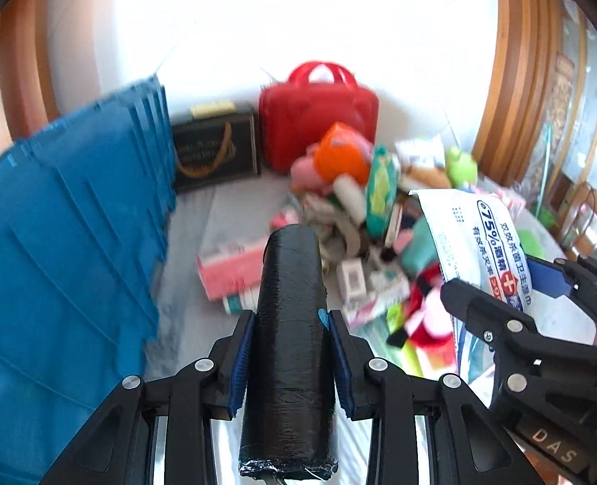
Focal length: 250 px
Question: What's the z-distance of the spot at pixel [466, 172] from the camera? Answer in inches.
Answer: I'd say 20.0 inches.

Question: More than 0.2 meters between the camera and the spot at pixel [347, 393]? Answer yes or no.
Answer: no

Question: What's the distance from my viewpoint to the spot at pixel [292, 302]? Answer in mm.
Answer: I'd say 105 millimeters.

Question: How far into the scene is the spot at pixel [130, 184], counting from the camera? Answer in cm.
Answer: 20.8 centimeters or so.

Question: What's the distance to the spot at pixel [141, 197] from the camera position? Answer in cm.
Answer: Roughly 23.4 centimeters from the viewpoint.

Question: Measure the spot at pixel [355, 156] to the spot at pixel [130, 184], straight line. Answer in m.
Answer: I'd say 0.350 meters.

